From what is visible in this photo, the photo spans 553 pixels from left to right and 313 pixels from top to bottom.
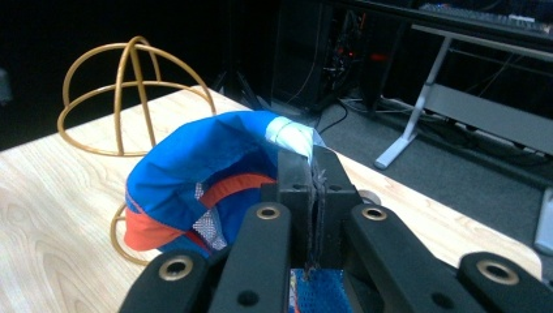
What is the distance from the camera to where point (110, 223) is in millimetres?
409

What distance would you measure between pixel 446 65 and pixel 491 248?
138.6 centimetres

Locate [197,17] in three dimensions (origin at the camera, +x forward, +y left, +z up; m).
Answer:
(1.406, 0.390, 0.691)

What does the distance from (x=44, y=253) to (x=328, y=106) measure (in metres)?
1.916

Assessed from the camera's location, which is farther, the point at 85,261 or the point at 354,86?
the point at 354,86

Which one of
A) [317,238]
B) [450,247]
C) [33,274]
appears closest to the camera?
[317,238]

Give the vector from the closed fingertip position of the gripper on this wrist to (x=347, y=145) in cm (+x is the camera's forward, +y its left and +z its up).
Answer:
(159.9, -42.3, 7.2)

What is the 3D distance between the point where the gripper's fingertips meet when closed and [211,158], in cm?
3.5

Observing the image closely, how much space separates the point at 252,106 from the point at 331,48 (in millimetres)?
628

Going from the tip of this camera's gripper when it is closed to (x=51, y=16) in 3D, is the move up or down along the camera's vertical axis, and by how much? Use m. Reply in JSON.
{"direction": "up", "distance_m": 0.491}

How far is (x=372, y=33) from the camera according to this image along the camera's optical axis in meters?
1.818

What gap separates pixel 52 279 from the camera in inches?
13.34

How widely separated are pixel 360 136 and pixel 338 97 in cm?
44.2

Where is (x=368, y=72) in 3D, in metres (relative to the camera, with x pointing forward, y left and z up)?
(1.880, -0.615, 0.558)

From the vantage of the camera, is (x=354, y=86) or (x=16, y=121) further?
(x=354, y=86)

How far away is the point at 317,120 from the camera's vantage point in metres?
1.917

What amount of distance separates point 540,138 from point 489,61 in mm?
443

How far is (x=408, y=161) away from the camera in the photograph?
163.3 cm

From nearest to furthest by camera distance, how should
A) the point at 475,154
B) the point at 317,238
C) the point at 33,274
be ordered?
the point at 317,238, the point at 33,274, the point at 475,154

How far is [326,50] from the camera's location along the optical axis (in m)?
1.574

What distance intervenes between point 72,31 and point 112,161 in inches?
33.11

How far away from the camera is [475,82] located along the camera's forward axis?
151.1 cm

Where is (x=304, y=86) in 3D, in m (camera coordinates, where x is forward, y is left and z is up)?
(1.716, -0.173, 0.420)

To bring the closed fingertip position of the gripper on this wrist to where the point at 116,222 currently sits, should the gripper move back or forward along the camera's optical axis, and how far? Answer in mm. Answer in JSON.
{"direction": "forward", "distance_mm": 297}

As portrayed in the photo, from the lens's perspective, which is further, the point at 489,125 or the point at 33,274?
the point at 489,125

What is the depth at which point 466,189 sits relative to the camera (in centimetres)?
146.8

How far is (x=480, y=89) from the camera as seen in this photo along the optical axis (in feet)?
4.968
